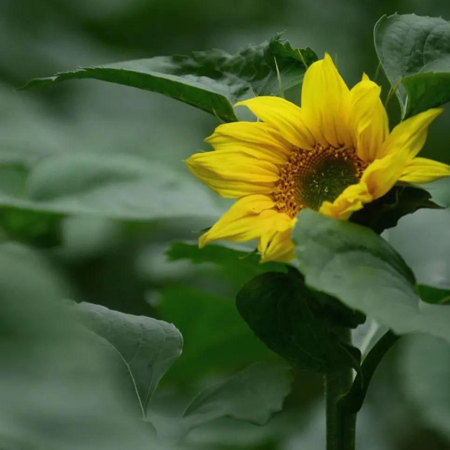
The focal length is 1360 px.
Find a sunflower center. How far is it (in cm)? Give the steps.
Position in the image: (315, 177)
Opposite edges: (273, 198), (356, 156)
Size in the image = √((356 − 273)² + (198 − 156)²) = 93 px
Real size ≈ 5.1 cm
Depth = focal length × real size / size in the image = 1360 × 5.1 / 93 = 74.6 cm
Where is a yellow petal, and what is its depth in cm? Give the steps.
Position in the image: (323, 100)
Opposite edges: (323, 145), (326, 53)
Size in the image = √((326 − 323)² + (145 − 53)²) = 92 px
Real size ≈ 5.0 cm
Depth = focal length × real size / size in the image = 1360 × 5.0 / 92 = 73.9 cm
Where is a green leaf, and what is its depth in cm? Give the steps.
Position in the image: (206, 75)
Opposite edges: (24, 87), (315, 59)
Size in the image = √((315 − 24)² + (87 − 59)²) = 292 px
Real size ≈ 16.4 cm
Depth = focal length × real size / size in the image = 1360 × 16.4 / 292 = 76.4 cm
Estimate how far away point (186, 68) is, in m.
0.764
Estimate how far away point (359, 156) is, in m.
0.731
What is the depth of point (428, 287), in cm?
83.1
